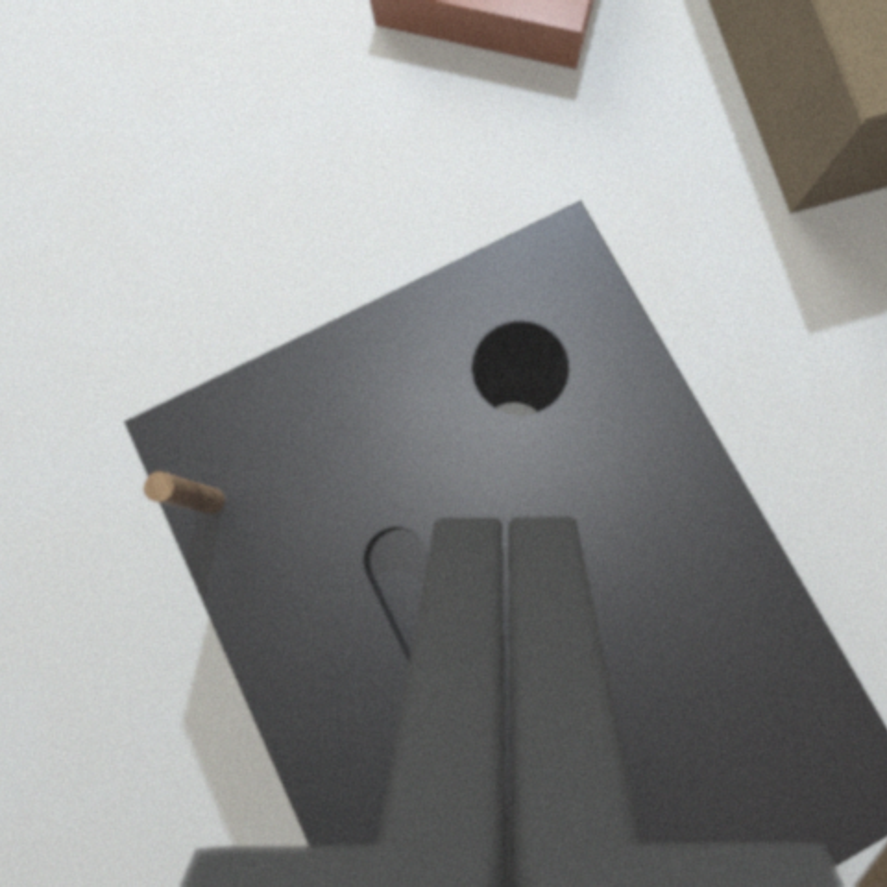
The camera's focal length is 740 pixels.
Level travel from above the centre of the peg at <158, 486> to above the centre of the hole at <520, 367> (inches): 2.7 inches
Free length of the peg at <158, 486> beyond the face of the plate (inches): 0.9 inches
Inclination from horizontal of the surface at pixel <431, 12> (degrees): 89°
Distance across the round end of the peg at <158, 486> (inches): 0.2 inches
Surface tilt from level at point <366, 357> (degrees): 0°
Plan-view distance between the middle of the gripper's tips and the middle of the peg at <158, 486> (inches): 2.4 inches
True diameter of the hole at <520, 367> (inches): 0.8 inches
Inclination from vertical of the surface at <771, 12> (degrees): 0°
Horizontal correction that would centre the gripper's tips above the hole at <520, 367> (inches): 1.7 inches
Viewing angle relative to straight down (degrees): 11°
